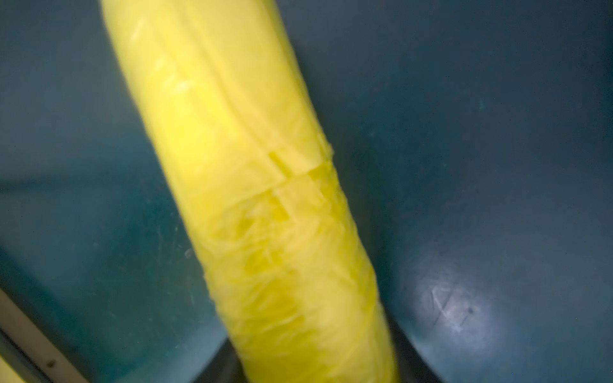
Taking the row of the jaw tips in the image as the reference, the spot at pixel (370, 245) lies above it.
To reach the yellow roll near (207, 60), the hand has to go left.
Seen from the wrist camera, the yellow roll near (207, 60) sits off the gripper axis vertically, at 9.1 centimetres up.
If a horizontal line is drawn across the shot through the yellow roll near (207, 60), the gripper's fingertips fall below it.
